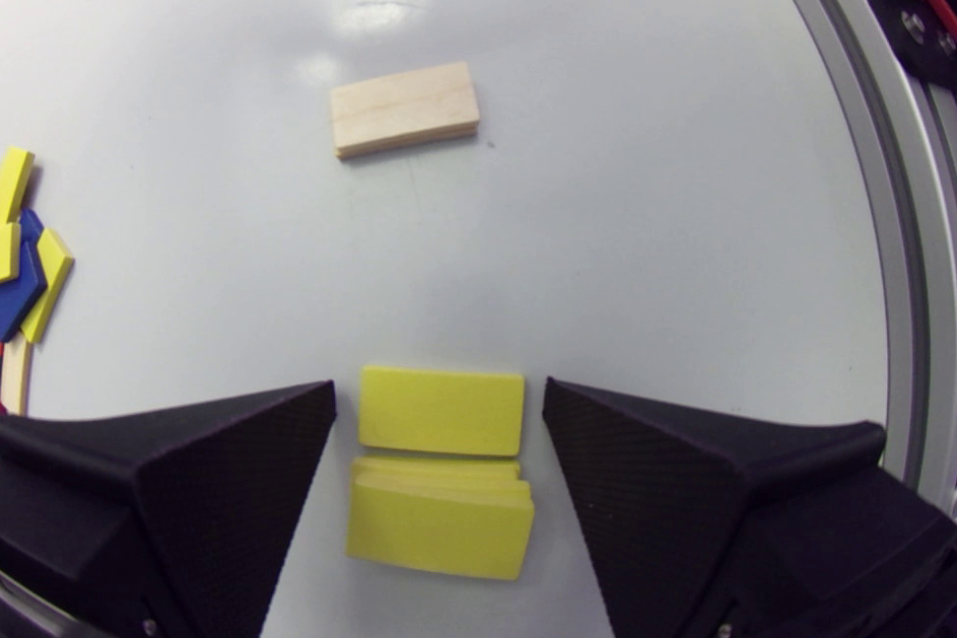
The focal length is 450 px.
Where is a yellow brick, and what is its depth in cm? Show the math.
Pixel: (443, 411)
Edges: (358, 407), (521, 416)
Size in the image = sqrt((521 - 358)^2 + (416 - 407)^2) = 163 px
True size ≈ 4.4 cm
Depth = focal length * true size / size in the image = 450 * 4.4 / 163 = 12.1 cm
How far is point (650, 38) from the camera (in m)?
0.12
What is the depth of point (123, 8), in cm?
13.7
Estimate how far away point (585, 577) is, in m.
0.11
